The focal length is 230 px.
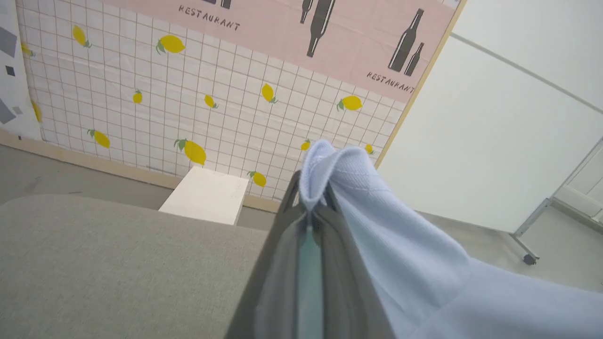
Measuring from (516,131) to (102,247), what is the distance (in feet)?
4.90

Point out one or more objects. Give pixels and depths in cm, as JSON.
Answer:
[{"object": "pink poster", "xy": [339, 32], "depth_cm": 67.3}, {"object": "white box", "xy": [204, 195], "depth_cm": 77.9}, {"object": "tiled panel", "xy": [141, 93], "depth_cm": 74.6}]

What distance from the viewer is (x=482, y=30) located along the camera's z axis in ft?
2.66

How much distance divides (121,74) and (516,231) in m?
2.14

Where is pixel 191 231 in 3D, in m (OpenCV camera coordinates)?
(-0.187, 0.122, 0.393)

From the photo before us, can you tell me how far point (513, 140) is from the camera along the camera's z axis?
1049mm

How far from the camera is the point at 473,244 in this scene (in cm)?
130.7

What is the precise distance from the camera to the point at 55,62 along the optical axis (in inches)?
27.11

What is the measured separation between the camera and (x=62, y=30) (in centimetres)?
64.4

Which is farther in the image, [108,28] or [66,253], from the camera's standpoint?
[108,28]

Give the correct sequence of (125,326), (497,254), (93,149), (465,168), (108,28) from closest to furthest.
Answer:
(125,326) → (108,28) → (93,149) → (465,168) → (497,254)

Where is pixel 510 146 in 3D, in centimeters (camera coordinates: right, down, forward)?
(101.1, -6.9, 106.4)

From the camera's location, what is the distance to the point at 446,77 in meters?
0.90

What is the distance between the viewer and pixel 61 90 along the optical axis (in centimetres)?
73.3

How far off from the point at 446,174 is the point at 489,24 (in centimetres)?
65.9

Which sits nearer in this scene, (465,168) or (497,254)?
(465,168)

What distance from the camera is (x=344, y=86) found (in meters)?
0.75

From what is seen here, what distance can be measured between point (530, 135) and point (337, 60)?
104.6 cm
